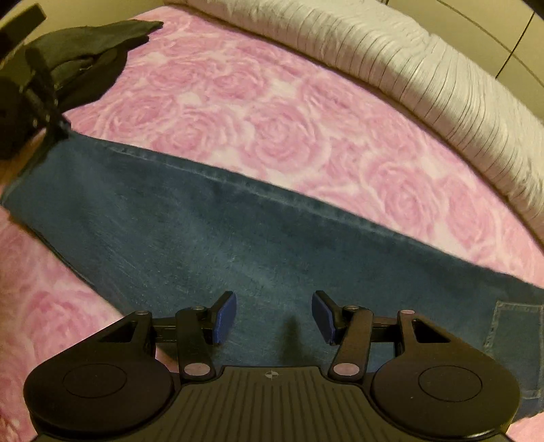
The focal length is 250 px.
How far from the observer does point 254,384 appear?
5.3 cm

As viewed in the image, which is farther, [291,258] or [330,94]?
[330,94]

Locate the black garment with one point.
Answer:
[92,51]

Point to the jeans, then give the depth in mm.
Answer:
[204, 238], 206 mm

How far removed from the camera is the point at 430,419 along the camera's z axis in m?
0.034

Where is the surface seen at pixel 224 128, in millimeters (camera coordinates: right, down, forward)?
(-43, -116, 259)

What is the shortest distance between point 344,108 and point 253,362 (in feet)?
1.053

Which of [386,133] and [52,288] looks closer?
[52,288]

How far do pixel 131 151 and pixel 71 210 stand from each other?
8.8 centimetres

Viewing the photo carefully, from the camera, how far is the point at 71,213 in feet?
0.639

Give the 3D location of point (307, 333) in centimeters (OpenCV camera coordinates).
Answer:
(3.3, 7.5, 18.0)

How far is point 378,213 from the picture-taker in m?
0.238

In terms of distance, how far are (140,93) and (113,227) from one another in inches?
7.99

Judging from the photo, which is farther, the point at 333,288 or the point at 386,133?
the point at 386,133

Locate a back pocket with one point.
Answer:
(516, 333)

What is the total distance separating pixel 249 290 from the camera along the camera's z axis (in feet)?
0.630

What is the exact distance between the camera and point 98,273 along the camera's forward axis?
0.580ft

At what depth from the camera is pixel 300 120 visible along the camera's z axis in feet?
0.916

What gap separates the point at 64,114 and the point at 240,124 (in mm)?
264

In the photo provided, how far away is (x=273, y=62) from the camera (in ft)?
1.104
